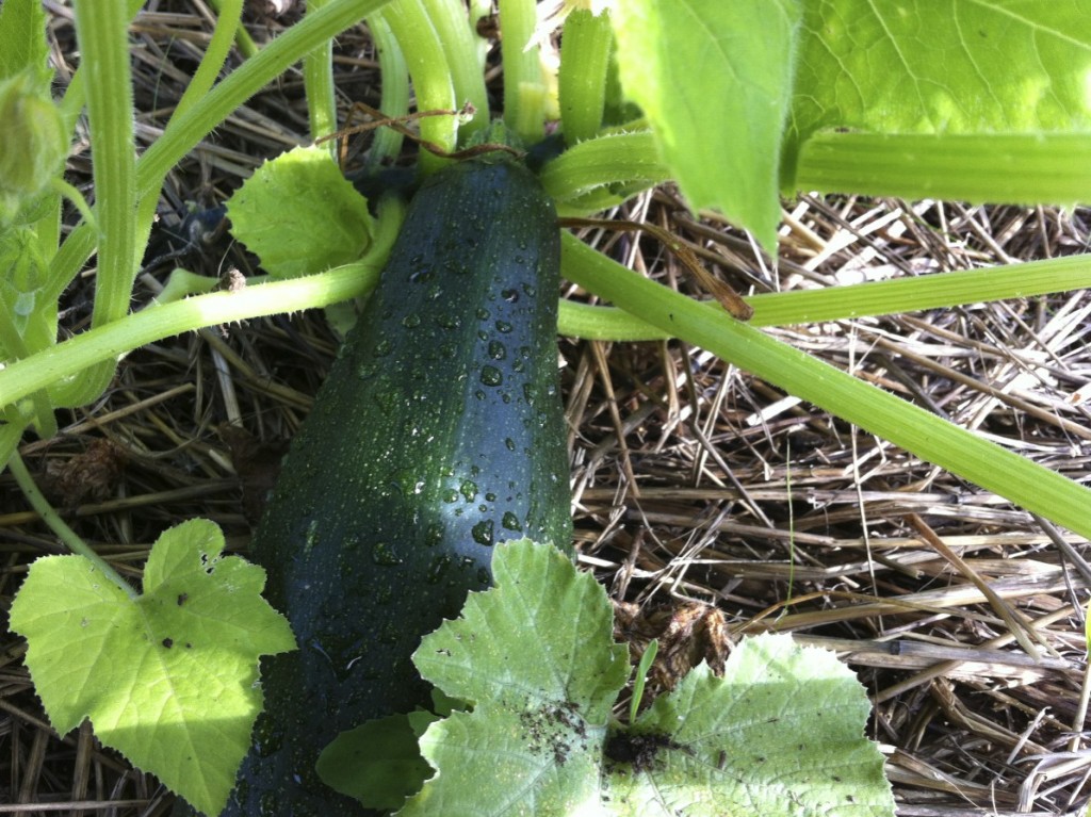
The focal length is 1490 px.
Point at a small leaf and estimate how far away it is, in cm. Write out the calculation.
Position in the image: (655, 756)
Endpoints: (424, 673), (878, 761)
Size in the image = √((878 − 424)² + (761 − 673)²) = 462 px
Actual size ≈ 13.1 cm
Distance from the camera = focal length × actual size / size in the image = 1490 × 13.1 / 462 = 42.2 cm
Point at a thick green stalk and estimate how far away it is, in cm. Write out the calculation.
Position in the image: (199, 314)
Endpoints: (0, 382), (400, 229)
Size in the image = √((400 − 0)² + (382 − 229)²) = 428 px
Actual size ≈ 12.5 cm
Distance from the camera = focal length × actual size / size in the image = 1490 × 12.5 / 428 = 43.5 cm
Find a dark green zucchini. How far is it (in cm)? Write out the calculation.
Position in the image: (410, 470)
Endpoints: (279, 814), (525, 170)
Size in the image = √((525 − 279)² + (814 − 170)²) = 689 px
Actual size ≈ 21.1 cm
Distance from the camera = focal length × actual size / size in the image = 1490 × 21.1 / 689 = 45.6 cm
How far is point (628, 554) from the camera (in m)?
0.55
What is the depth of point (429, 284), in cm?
47.8
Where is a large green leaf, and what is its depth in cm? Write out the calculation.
Position in the image: (155, 656)
Endpoints: (33, 565), (251, 726)
Size in the image = √((251 − 33)² + (726 − 565)²) = 271 px
Actual size ≈ 7.4 cm
Distance from the camera = focal length × actual size / size in the image = 1490 × 7.4 / 271 = 40.7 cm
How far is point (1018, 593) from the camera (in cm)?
55.0
